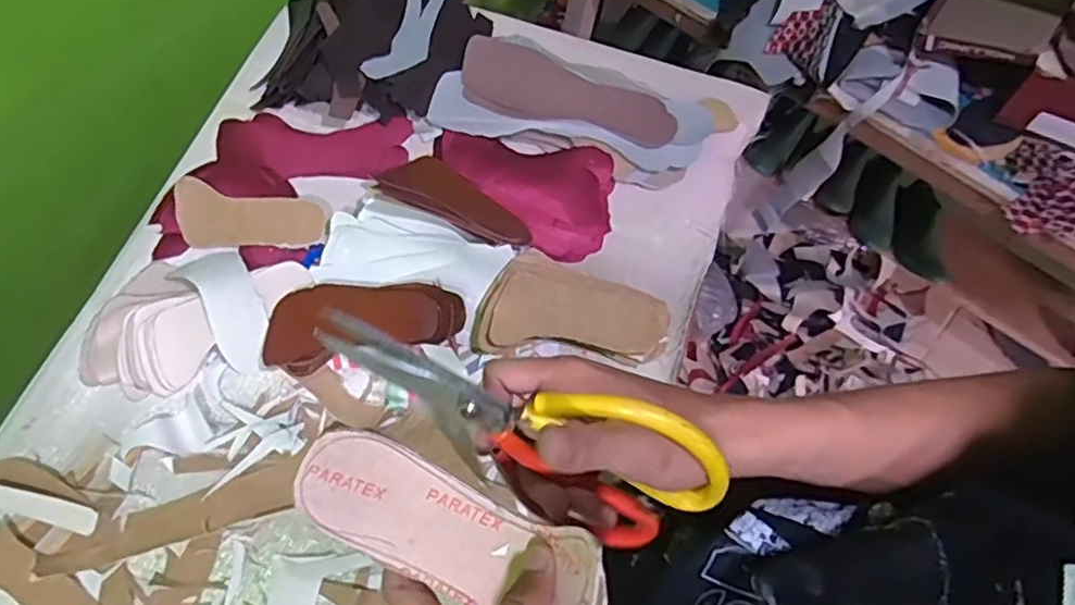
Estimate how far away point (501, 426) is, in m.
0.328
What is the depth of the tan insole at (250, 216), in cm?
74.2
